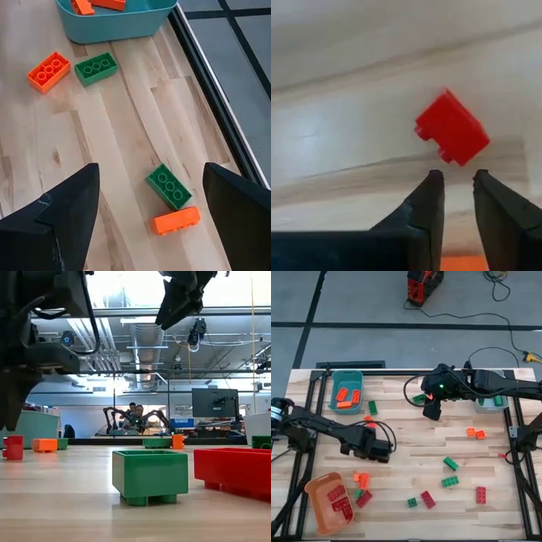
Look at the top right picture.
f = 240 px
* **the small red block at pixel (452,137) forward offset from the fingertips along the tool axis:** 1.7 centimetres
